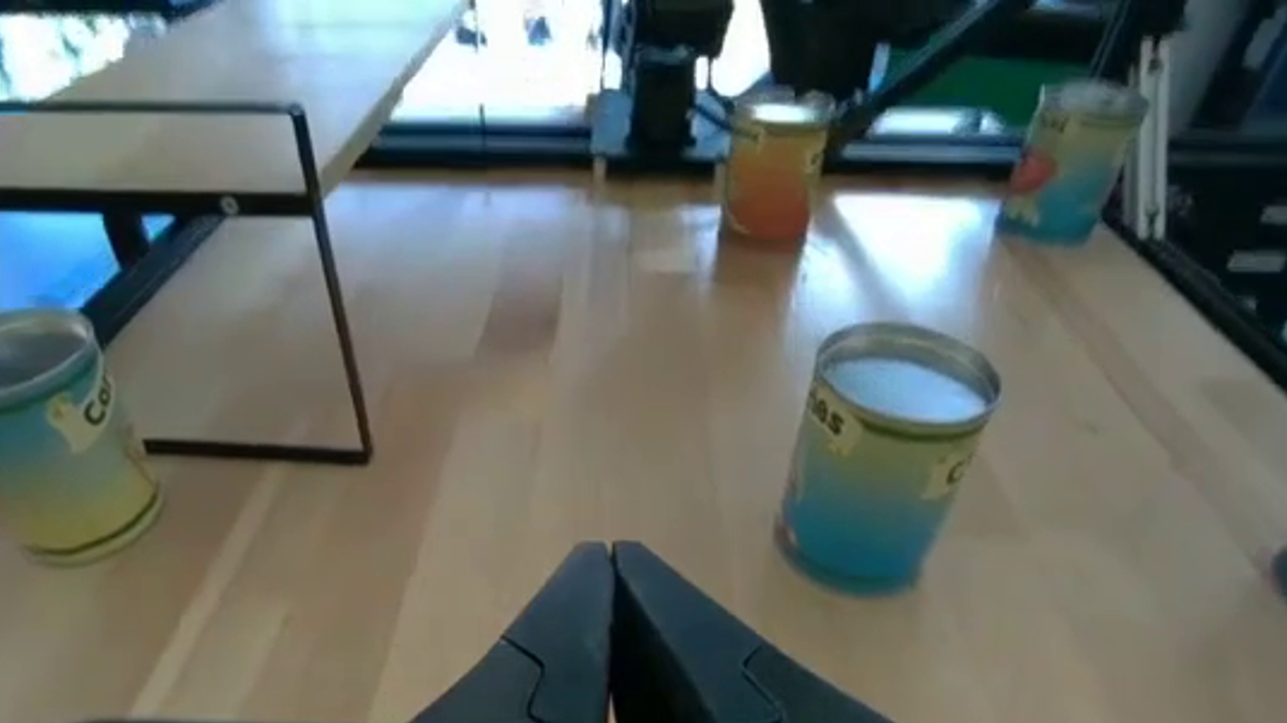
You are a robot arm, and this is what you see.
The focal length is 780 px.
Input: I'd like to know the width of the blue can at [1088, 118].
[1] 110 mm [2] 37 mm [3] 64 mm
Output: 3
